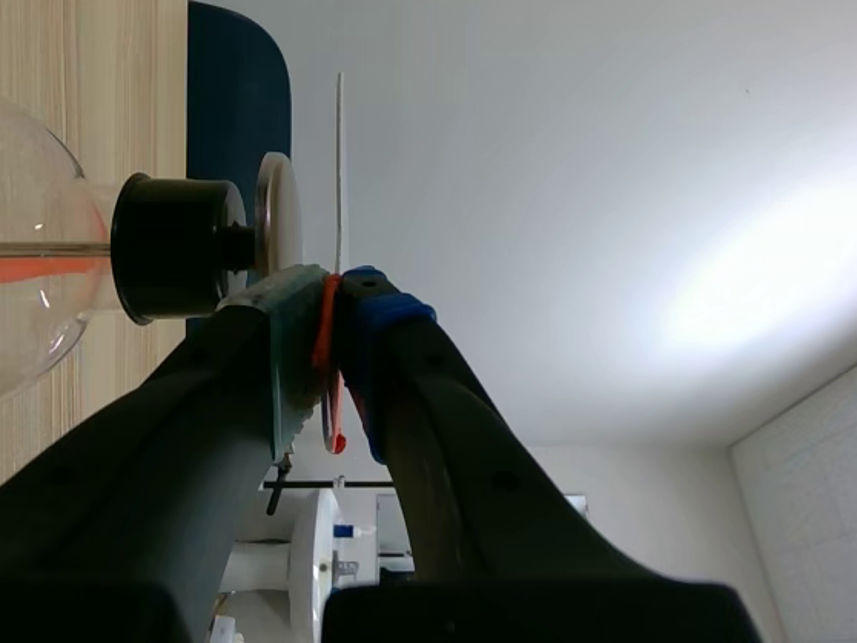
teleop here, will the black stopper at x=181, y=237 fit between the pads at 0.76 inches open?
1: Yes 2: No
2
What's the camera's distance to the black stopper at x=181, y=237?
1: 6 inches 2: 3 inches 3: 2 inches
1
